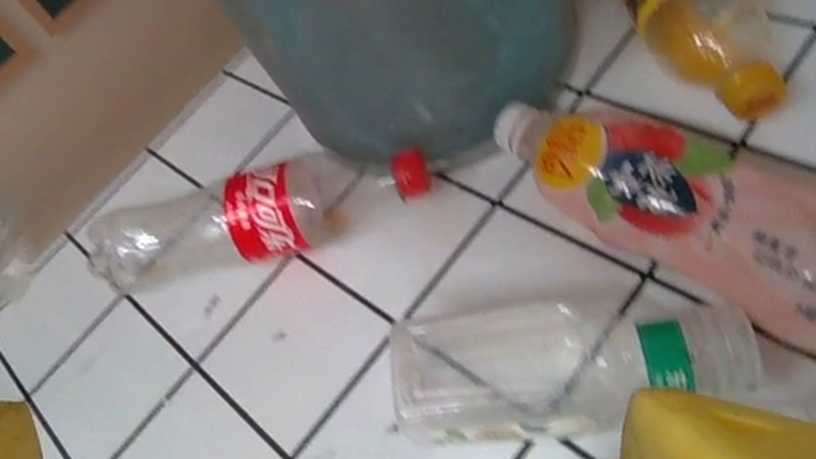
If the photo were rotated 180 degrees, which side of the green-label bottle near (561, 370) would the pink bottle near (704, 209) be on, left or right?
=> left
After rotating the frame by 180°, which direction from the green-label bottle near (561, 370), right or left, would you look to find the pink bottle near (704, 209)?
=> left
